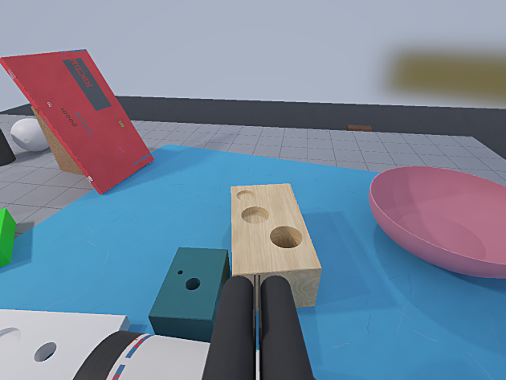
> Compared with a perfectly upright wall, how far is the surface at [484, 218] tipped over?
approx. 55 degrees
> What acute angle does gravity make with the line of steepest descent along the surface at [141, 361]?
approx. 76 degrees
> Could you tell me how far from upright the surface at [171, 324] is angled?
approx. 0 degrees
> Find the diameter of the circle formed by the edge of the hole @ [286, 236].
approx. 1 inch
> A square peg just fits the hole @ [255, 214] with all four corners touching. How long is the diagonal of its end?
approx. 1 inch
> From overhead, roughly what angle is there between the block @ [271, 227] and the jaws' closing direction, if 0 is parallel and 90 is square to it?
approx. 85 degrees
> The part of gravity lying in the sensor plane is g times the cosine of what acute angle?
approx. 33 degrees
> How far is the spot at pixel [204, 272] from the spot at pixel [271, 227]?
approx. 3 inches
